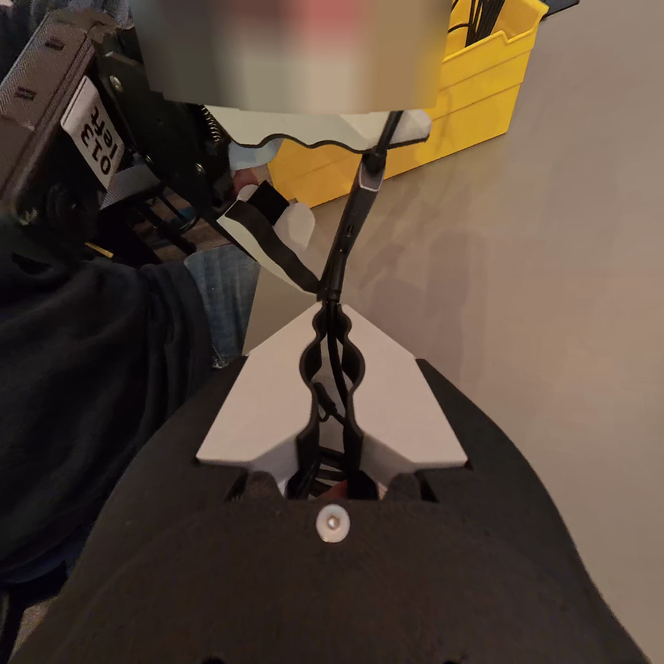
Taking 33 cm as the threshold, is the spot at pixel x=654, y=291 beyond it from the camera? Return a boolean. false
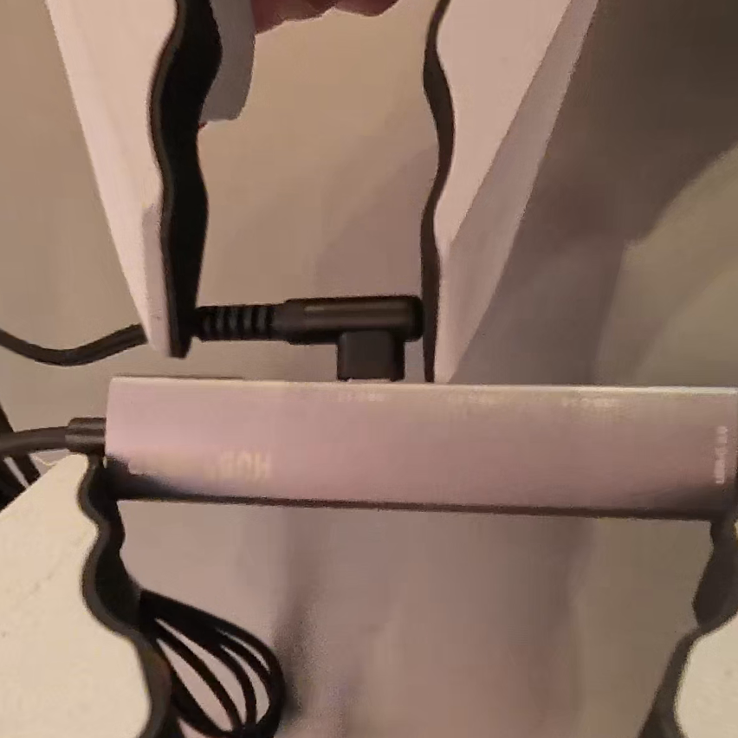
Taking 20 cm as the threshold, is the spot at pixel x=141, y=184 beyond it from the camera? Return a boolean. false
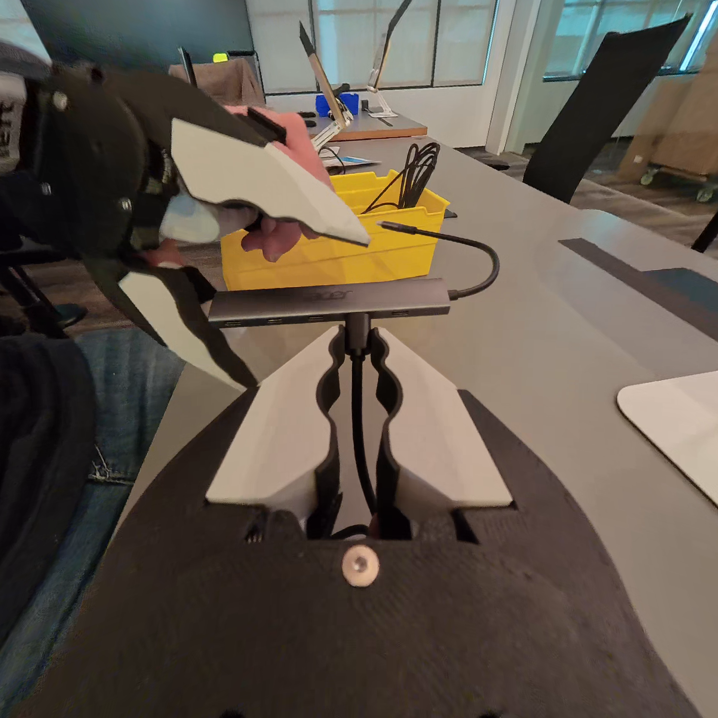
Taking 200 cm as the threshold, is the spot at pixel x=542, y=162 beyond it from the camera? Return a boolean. false
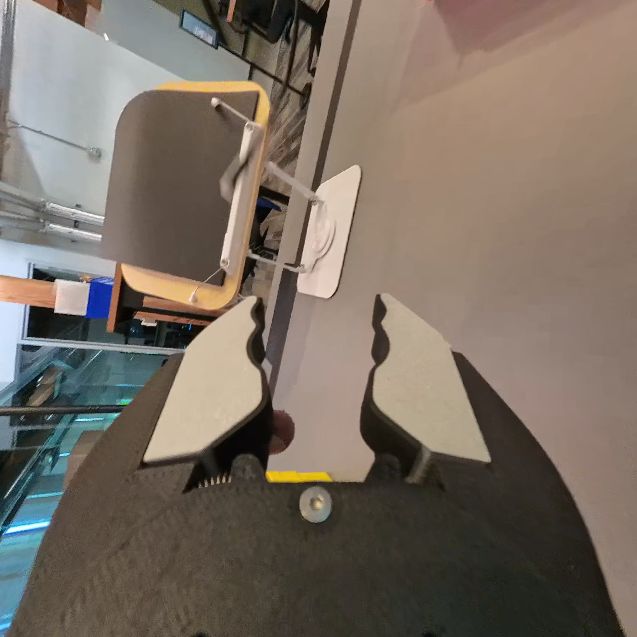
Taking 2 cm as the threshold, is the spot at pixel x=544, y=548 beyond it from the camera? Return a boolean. true
